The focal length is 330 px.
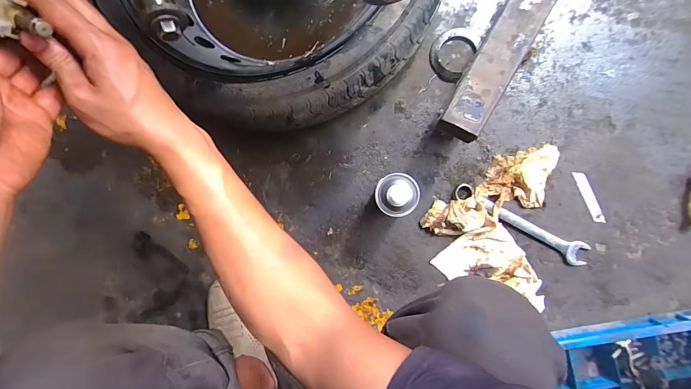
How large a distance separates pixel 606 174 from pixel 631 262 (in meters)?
0.17

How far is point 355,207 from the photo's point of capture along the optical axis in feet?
2.14

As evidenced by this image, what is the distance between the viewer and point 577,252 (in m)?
0.61

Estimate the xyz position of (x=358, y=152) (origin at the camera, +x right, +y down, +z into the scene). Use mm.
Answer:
(24, -82, 640)

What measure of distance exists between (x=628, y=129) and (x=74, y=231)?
116.0 cm

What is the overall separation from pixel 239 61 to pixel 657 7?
2.460 feet

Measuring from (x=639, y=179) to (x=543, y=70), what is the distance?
10.82 inches

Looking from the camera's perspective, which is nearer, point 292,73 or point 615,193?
point 292,73

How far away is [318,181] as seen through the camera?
2.146ft

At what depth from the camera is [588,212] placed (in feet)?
2.06

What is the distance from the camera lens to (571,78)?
59.9cm

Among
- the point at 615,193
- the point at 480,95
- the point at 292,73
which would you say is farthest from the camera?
the point at 615,193

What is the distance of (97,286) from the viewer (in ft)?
2.36

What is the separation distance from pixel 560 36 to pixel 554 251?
0.39 metres

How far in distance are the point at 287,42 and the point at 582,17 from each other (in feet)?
1.80

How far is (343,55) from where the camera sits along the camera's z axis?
500 mm

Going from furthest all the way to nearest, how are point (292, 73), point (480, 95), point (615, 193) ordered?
point (615, 193) > point (292, 73) > point (480, 95)

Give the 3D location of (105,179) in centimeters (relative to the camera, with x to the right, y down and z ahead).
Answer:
(-52.5, -3.2, 71.4)

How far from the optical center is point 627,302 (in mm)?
615

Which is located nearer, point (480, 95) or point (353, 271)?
point (480, 95)

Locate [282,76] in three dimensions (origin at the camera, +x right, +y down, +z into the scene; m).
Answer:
(-0.100, -0.188, 0.521)

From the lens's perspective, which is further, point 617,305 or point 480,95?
point 617,305

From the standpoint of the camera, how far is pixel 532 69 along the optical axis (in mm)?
605
